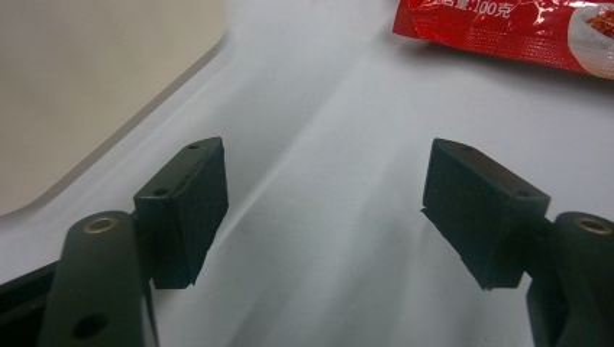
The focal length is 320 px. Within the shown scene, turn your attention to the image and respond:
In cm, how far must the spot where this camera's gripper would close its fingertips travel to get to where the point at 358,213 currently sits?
2.5

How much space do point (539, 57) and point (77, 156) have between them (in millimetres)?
194

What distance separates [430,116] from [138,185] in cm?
12.2

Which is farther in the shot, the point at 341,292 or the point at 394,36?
the point at 394,36

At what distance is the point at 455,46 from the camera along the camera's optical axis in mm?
144

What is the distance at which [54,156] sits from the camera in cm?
10.5

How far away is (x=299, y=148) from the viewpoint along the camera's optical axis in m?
0.13

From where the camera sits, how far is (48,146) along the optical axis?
10.1 centimetres

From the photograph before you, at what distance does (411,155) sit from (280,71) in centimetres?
7.1

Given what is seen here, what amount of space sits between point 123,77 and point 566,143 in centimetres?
17.8

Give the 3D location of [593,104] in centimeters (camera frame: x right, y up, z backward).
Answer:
(13.3, 3.2, -14.5)

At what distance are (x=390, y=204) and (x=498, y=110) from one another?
0.237 feet

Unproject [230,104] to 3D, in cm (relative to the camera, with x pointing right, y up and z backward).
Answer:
(-3.3, 3.0, -13.6)

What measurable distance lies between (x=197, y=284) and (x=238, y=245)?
0.02m

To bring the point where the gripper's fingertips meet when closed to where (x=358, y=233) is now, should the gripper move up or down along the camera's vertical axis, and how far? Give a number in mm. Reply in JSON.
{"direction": "down", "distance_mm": 26}

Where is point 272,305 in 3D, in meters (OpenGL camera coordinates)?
(-0.011, -0.042, -0.099)

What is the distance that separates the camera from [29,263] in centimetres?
10.2

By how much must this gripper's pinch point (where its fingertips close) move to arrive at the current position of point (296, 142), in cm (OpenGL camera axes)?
(-0.9, 0.8, -2.1)

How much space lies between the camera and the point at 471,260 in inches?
3.18

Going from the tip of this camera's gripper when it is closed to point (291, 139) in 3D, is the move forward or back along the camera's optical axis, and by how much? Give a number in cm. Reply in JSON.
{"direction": "forward", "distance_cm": 2.1}

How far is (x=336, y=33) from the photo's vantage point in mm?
160

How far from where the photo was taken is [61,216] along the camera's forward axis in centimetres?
11.0

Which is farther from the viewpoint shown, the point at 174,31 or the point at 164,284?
the point at 174,31

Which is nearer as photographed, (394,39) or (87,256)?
(87,256)

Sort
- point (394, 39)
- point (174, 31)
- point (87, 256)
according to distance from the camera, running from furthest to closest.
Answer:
point (394, 39) → point (174, 31) → point (87, 256)

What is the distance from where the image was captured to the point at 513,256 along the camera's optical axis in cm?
7.3

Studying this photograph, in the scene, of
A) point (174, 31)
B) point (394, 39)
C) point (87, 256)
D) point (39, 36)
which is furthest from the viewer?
point (394, 39)
